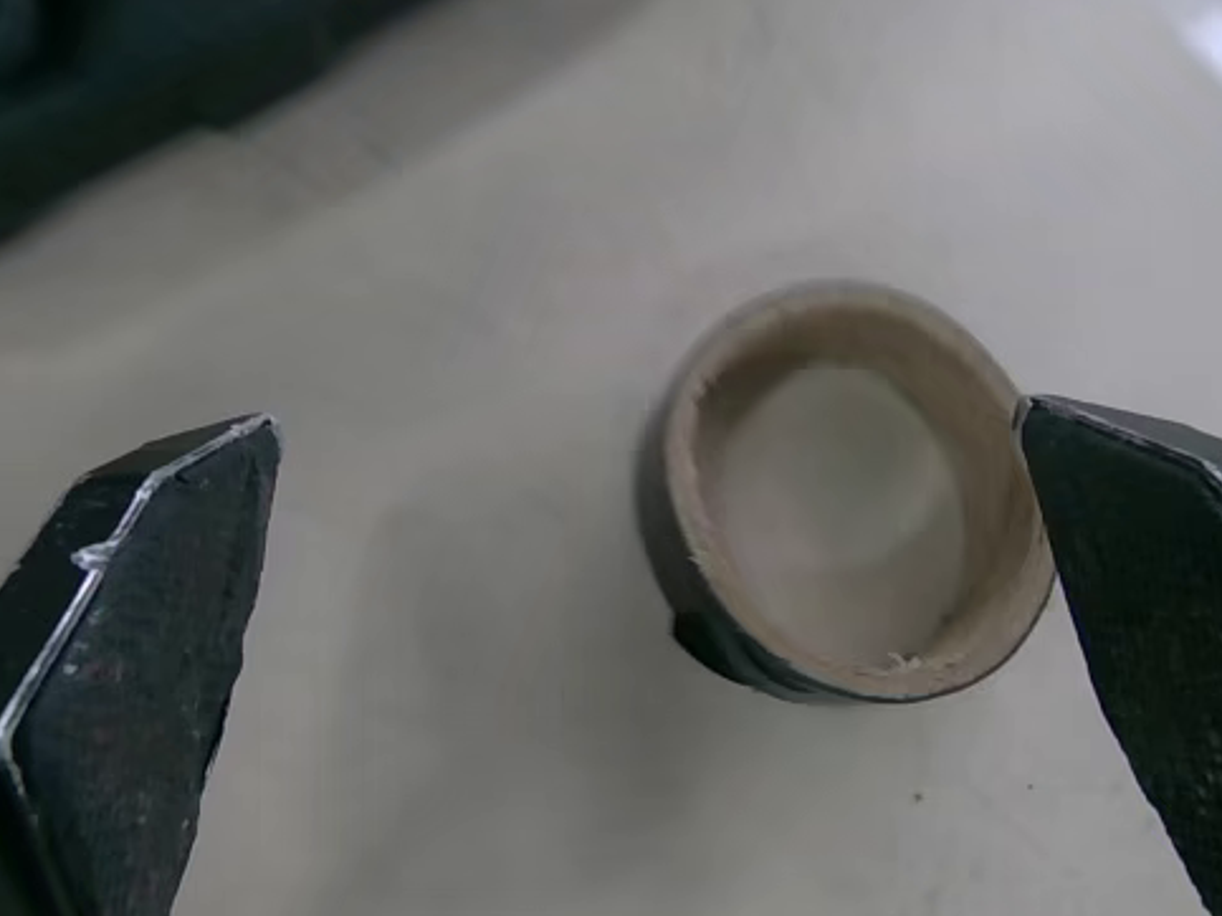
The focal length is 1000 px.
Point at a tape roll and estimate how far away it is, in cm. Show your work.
Location: (853, 327)
Edges: (794, 288), (879, 702)
Apparent span = √((879 - 794)² + (702 - 288)²) = 423 px
True span ≈ 5.0 cm
Depth = focal length × true span / apparent span = 1000 × 5.0 / 423 = 11.8 cm
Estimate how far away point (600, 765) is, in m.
0.11
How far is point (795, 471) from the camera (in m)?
0.13
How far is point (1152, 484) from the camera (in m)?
0.08
